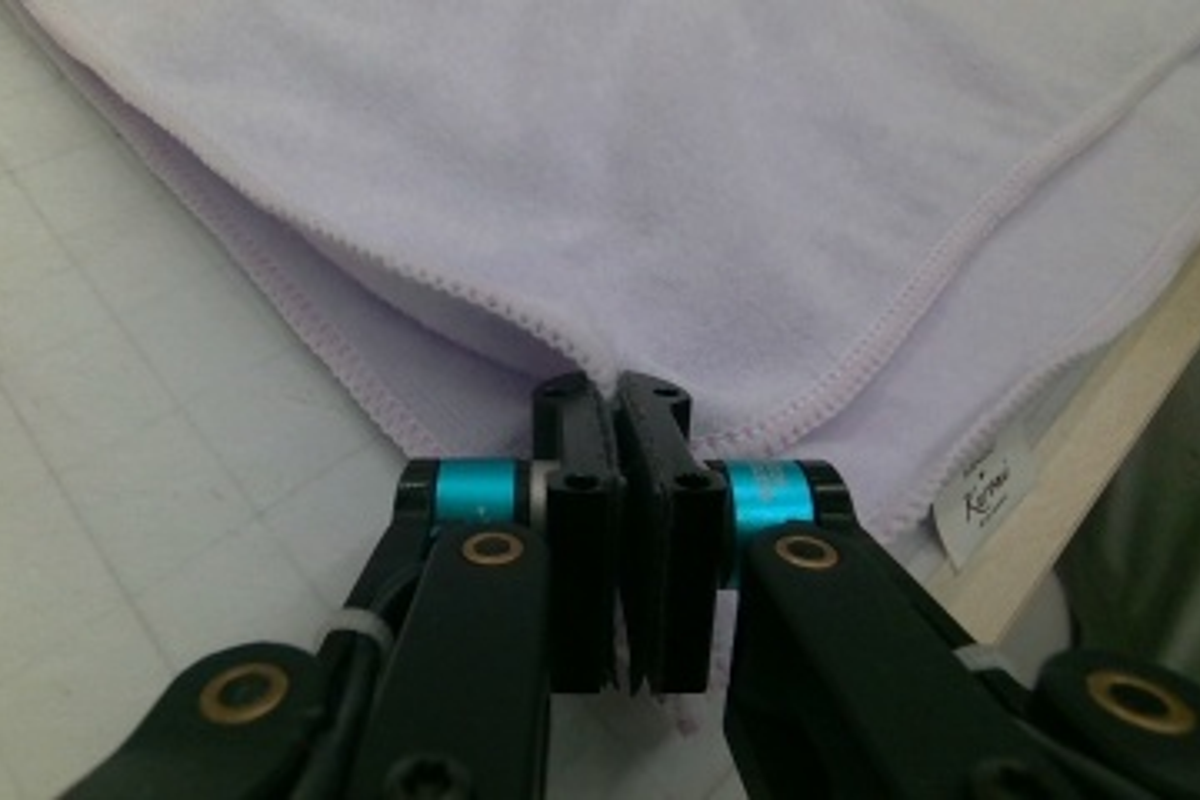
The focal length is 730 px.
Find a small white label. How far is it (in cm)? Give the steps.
Pixel: (991, 485)
Opposite edges: (961, 471), (1006, 516)
Size in pixels = √((1006 - 961)² + (516 - 471)²) = 64 px
True size ≈ 1.1 cm
Distance = focal length · true size / size in pixels = 730 · 1.1 / 64 = 12.5 cm
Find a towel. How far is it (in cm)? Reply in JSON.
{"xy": [811, 208], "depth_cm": 15.9}
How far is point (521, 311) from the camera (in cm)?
10.4
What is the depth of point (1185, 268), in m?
0.164
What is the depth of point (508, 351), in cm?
11.1
